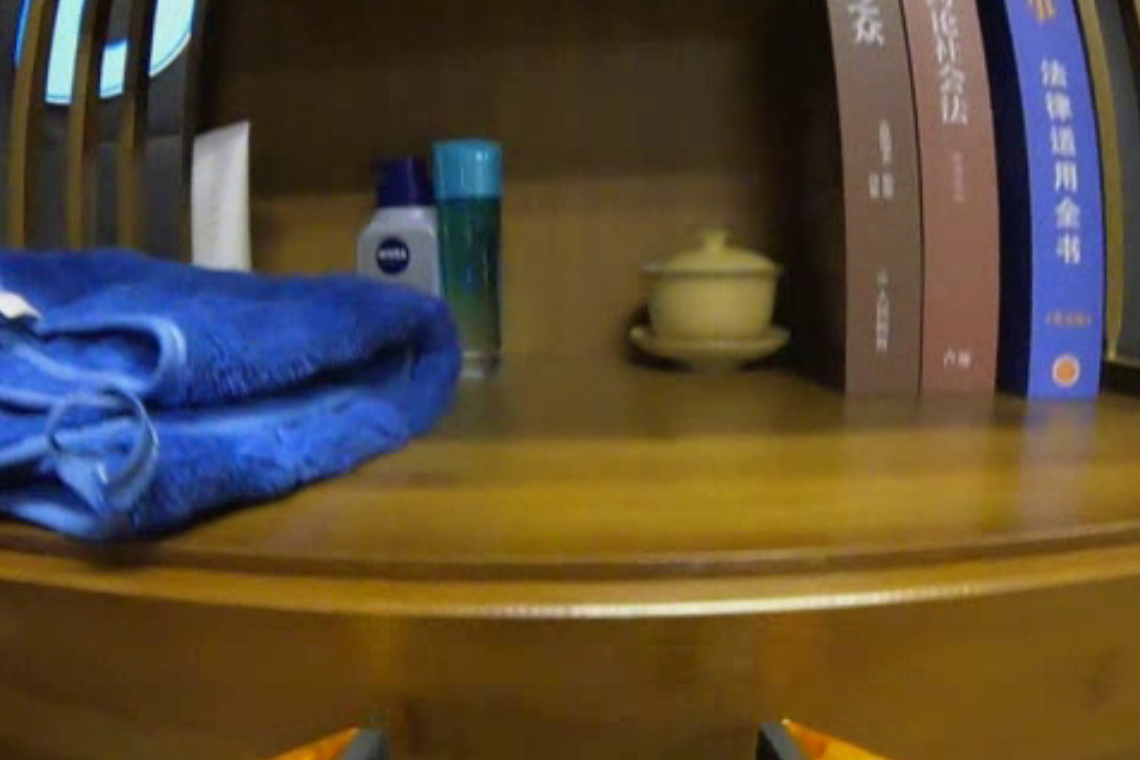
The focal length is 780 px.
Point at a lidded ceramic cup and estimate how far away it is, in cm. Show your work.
Pixel: (713, 302)
Edge pixels: (641, 304), (775, 295)
Size in the image = √((775 − 641)² + (304 − 295)²) = 134 px
Real size ≈ 7.0 cm
Distance from the camera = focal length × real size / size in the image = 780 × 7.0 / 134 = 40.7 cm
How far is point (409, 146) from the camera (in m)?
0.47
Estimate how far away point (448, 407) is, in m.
0.33
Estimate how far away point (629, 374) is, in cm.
40.3
